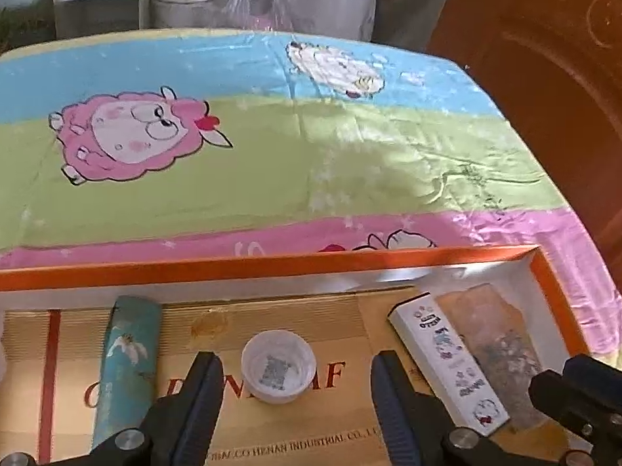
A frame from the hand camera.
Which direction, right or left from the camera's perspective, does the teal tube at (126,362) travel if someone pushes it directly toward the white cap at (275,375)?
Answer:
right
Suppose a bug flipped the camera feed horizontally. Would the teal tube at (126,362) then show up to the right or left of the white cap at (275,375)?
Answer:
right
